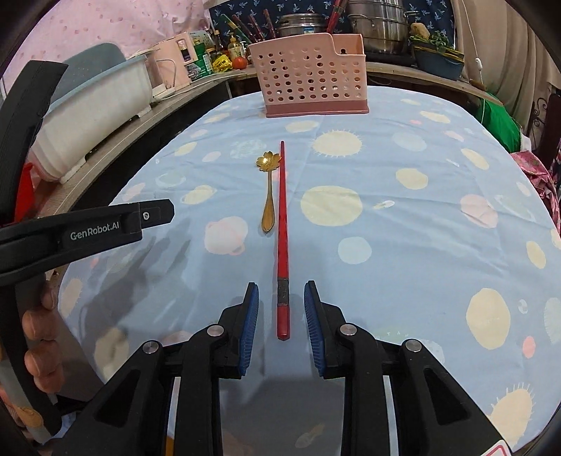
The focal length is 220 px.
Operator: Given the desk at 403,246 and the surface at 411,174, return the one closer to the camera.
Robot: The desk at 403,246.
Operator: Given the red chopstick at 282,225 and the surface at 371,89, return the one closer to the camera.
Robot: The red chopstick at 282,225.
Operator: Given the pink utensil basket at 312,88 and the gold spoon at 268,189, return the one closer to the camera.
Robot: The gold spoon.
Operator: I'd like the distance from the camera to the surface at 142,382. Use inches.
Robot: The surface at 142,382 sits about 1.8 inches away.
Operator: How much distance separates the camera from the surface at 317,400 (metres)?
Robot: Around 0.094 metres.
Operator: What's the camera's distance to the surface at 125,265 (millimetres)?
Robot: Its depth is about 188 millimetres.
